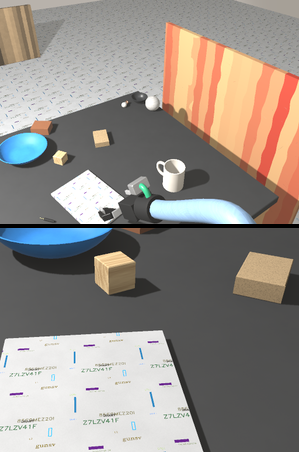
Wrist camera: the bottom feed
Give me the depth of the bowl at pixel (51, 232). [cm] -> Around 59.6 centimetres.
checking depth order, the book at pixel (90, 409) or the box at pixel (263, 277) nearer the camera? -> The book.
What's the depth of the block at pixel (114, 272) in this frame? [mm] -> Around 440 millimetres.
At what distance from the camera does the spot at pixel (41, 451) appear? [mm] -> Around 257 millimetres.
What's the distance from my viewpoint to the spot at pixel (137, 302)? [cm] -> Around 44.2 centimetres.
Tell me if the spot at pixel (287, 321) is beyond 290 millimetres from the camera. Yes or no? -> Yes.
